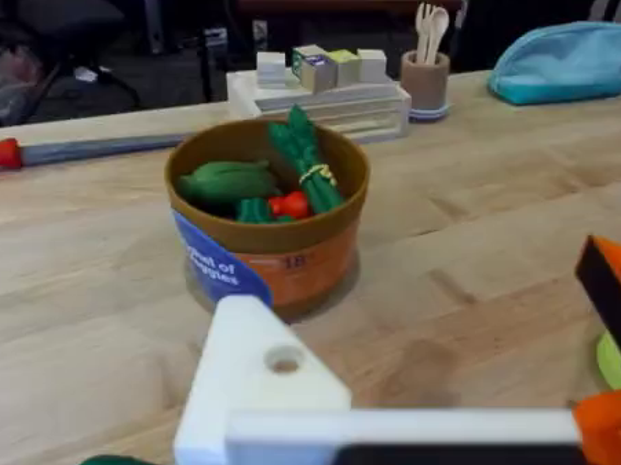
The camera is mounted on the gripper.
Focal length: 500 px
Query: I need to know: is the surface at [362, 304] over 200 millimetres from the camera? Write 1 for yes and 0 for no.
Result: 1
Query: I need to know: is the surface at [422, 103] over 300 millimetres from the camera? Write 1 for yes and 0 for no.
Result: 1
Query: I need to know: is the surface at [259, 123] over 800 millimetres from the camera? Write 1 for yes and 0 for no.
Result: 0
Query: I need to know: is the surface at [29, 131] over 300 millimetres from the camera? Write 1 for yes and 0 for no.
Result: 1
Query: I need to know: is the surface at [601, 164] over 800 millimetres from the camera? Write 1 for yes and 0 for no.
Result: 0
